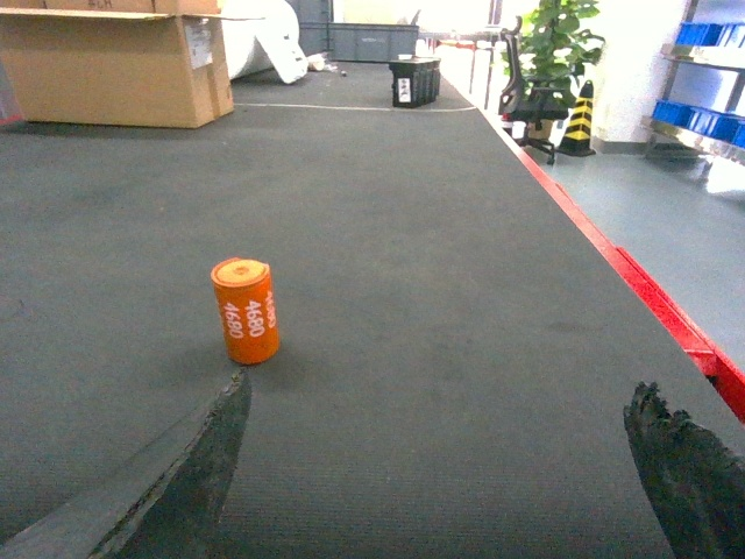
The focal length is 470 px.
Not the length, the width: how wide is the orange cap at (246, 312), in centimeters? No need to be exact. roughly 4 centimeters
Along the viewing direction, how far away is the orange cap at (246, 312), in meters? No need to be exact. roughly 0.36 meters
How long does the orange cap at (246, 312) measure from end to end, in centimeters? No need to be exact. roughly 9 centimeters
